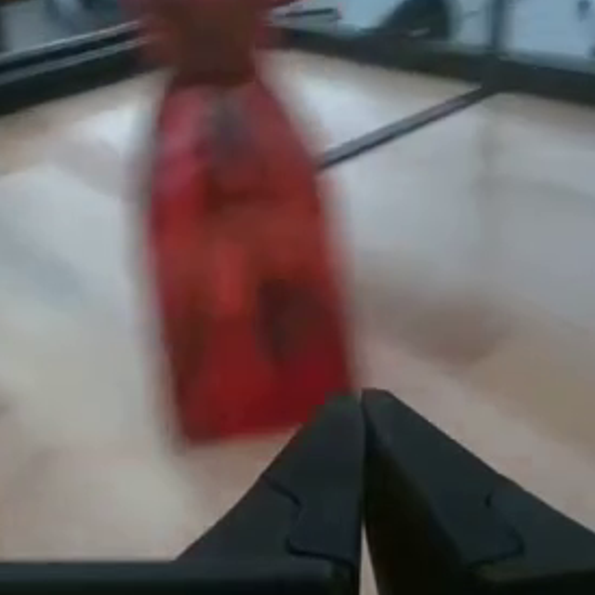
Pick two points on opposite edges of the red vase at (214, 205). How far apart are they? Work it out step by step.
Actual size ≈ 3.9 cm
Edge pixels: (148, 216), (319, 189)
Size in pixels = √((319 - 148)² + (216 - 189)²) = 173 px
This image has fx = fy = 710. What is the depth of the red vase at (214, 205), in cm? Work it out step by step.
Distance = focal length · actual size / size in pixels = 710 · 3.9 / 173 = 16.0 cm
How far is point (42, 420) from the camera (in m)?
0.196
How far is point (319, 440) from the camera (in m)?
0.086
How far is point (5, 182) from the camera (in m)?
0.352
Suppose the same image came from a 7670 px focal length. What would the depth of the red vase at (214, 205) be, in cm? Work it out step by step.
Distance = focal length · actual size / size in pixels = 7670 · 3.9 / 173 = 172.9 cm
